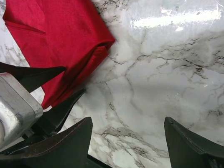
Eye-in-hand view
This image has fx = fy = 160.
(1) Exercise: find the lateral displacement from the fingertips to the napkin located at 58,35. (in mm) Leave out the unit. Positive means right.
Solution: -118
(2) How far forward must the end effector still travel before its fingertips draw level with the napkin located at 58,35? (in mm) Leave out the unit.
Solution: 171
